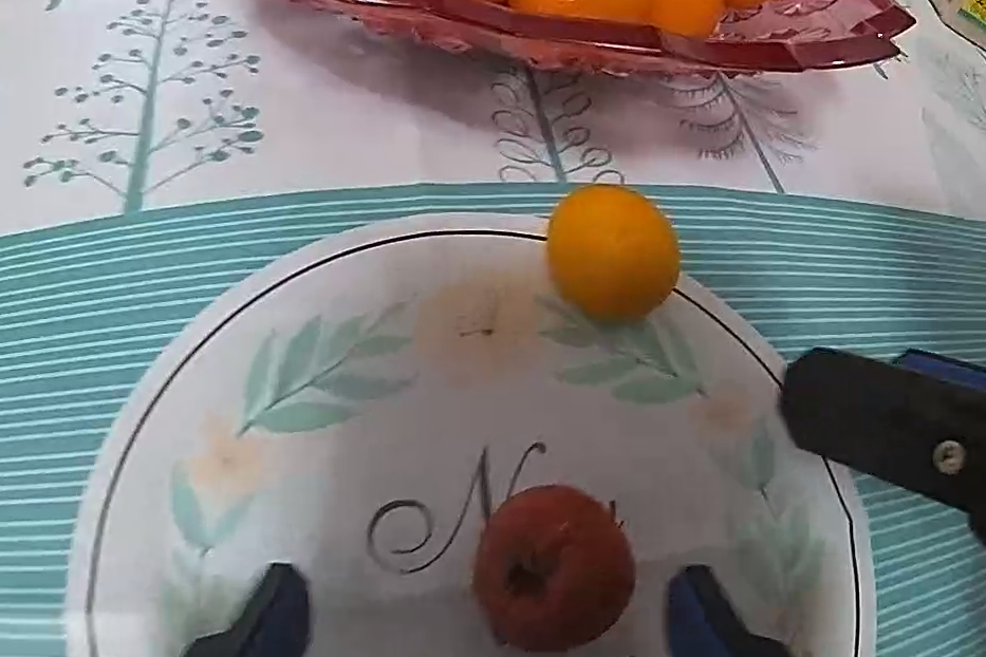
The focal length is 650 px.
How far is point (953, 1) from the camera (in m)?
0.29
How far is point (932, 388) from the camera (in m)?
0.09
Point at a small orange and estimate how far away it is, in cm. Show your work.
Pixel: (612, 251)
Opposite edges: (545, 254), (681, 254)
Apparent size = 681 - 545 = 136 px
Actual size ≈ 3.3 cm
Depth = focal length * actual size / apparent size = 650 * 3.3 / 136 = 15.8 cm
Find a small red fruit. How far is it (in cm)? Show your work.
Pixel: (553, 569)
Opposite edges: (553, 485), (553, 652)
Apparent size = 652 - 485 = 167 px
Actual size ≈ 3.3 cm
Depth = focal length * actual size / apparent size = 650 * 3.3 / 167 = 12.8 cm
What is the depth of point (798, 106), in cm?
22.3
